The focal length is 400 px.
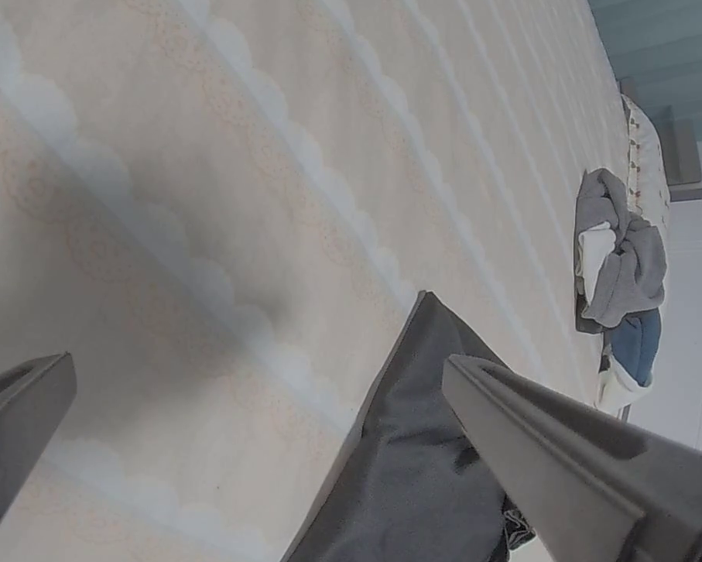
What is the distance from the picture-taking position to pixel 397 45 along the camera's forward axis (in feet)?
0.733

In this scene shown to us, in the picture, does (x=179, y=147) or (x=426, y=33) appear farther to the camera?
(x=426, y=33)

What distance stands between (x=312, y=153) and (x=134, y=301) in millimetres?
102

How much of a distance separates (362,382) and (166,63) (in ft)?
0.590

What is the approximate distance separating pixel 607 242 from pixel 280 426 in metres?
0.541

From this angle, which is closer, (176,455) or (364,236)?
(176,455)

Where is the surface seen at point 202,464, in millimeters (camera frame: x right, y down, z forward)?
(-55, 75, 152)

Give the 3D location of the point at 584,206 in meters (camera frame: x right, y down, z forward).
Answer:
(0.342, -0.090, 0.558)

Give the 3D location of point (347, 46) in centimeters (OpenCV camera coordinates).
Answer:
(0.3, -12.2, 19.1)

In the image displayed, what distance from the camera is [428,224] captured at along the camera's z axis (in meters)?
0.255

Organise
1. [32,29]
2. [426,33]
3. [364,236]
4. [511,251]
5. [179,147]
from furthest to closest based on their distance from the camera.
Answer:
[511,251], [426,33], [364,236], [179,147], [32,29]

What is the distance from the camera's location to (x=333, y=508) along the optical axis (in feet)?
0.662

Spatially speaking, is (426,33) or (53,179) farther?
(426,33)

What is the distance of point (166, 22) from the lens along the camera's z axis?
117mm

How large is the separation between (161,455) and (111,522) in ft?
0.105

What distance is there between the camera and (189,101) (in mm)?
130

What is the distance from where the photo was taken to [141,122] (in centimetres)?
11.7

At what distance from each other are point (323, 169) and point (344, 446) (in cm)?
14.3

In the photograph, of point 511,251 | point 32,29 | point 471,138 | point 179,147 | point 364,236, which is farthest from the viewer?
point 511,251

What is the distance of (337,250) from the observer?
0.197 m

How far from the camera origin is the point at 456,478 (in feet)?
0.959

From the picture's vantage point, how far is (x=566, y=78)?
56.3 cm

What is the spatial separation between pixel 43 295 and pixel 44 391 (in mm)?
44
